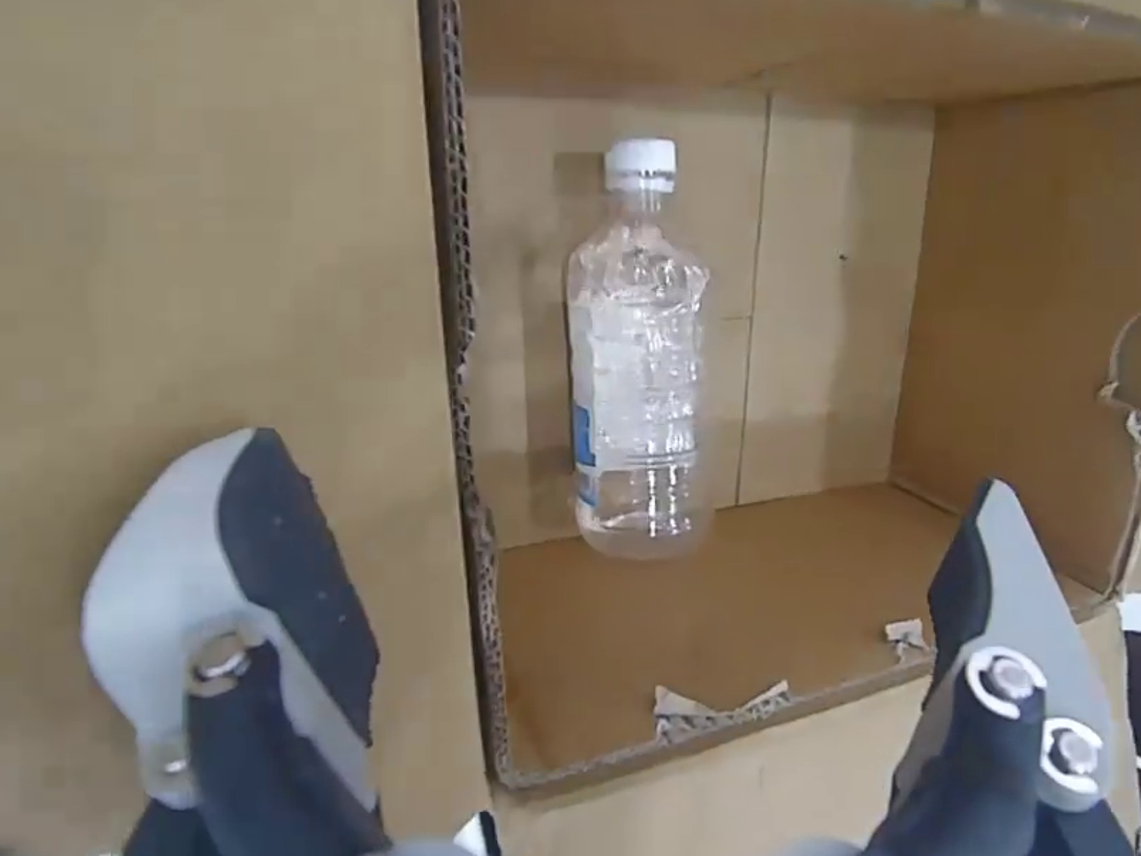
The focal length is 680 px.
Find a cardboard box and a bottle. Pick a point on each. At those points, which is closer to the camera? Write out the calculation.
Cardboard box: pixel (84, 54), depth ≈ 9.9 cm
Bottle: pixel (634, 283), depth ≈ 28.2 cm
Comparison: 9.9 < 28.2
Closer: cardboard box
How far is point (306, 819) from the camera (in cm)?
6.8
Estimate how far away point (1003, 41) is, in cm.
22.3
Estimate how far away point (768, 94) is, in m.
0.329
